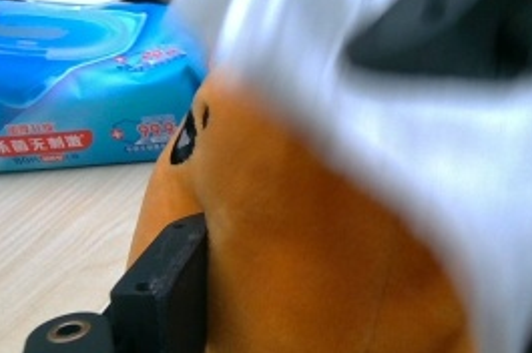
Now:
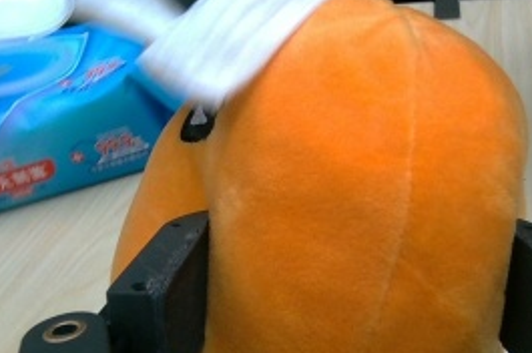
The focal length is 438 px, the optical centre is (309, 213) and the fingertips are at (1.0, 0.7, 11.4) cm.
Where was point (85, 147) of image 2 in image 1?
[127, 126]
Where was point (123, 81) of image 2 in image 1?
[181, 71]
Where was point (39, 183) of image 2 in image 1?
[72, 152]
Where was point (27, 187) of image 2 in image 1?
[59, 153]
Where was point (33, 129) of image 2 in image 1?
[81, 98]
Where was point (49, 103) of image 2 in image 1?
[102, 76]
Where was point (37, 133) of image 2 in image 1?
[84, 103]
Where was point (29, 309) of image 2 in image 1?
[45, 277]
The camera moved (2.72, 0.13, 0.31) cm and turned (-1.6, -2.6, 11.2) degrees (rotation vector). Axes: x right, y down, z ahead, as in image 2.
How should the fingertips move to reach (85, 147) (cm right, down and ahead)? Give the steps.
Same point in image 1: (127, 126)
Lens distortion: small
Corrected for the turn = (127, 126) rotated by (1.6, 2.6, -11.2) degrees = (135, 150)
Disparity in x = 135 - 85 = 50 px
Pixels from centre = 135 - 309 = -174 px
Depth = (focal length * move right - pixels from centre * move ahead) / disparity = (438 * 2.72 - (-174) * 0.31) / 50 = (1191.36 - (-53.94)) / 50 = 1245.3 / 50 = 24.9 cm
Right of the camera = (x - centre x) * depth / focal length = (85 - 309) * 24.9 / 438 = -12.7 cm
Down from the camera = (y - centre y) * depth / focal length = (147 - 213) * 24.9 / 438 = -3.8 cm
From the fingertips = (right, down, depth) - fingertips = (-12.7, -3.8, 24.9) - (1.0, 0.7, 11.4) = (-13.7, -4.5, 13.5) cm
Between the fingers? no
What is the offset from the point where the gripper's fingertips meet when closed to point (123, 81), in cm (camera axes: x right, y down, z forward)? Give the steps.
Same point in image 1: (181, 71)
Lens distortion: small
Corrected for the turn = (181, 71) rotated by (1.6, 2.6, -11.2) degrees = (175, 85)
Disparity in x = 175 - 123 = 52 px
Pixels from centre = 175 - 309 = -134 px
Depth = (focal length * move right - pixels from centre * move ahead) / disparity = (438 * 2.72 - (-134) * 0.31) / 52 = (1191.36 - (-41.54)) / 52 = 1232.9 / 52 = 23.7 cm
Right of the camera = (x - centre x) * depth / focal length = (123 - 309) * 23.7 / 438 = -10.1 cm
Down from the camera = (y - centre y) * depth / focal length = (81 - 213) * 23.7 / 438 = -7.1 cm
From the fingertips = (right, down, depth) - fingertips = (-10.1, -7.1, 23.7) - (1.0, 0.7, 11.4) = (-11.1, -7.8, 12.3) cm
Between the fingers? no
